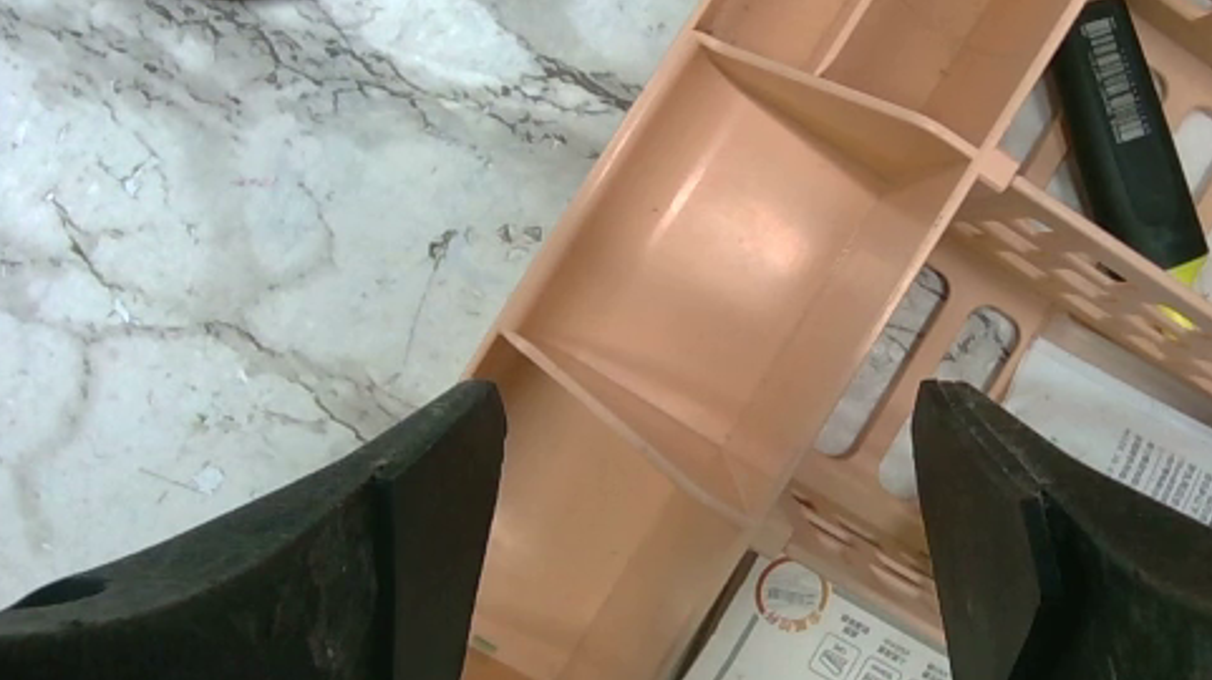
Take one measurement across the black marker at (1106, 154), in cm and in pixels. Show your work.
Real size ≈ 2.7 cm
Edge pixels: (1068, 167), (1171, 133)
Size in pixels = √((1171 - 1068)² + (167 - 133)²) = 108 px
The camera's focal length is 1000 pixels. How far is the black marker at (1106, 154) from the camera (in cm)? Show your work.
Distance from the camera = focal length × real size / size in pixels = 1000 × 2.7 / 108 = 25.0 cm
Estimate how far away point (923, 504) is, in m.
0.143
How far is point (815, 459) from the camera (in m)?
0.268
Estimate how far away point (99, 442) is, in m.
0.250
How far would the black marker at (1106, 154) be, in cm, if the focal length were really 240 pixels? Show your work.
Distance from the camera = focal length × real size / size in pixels = 240 × 2.7 / 108 = 6.0 cm
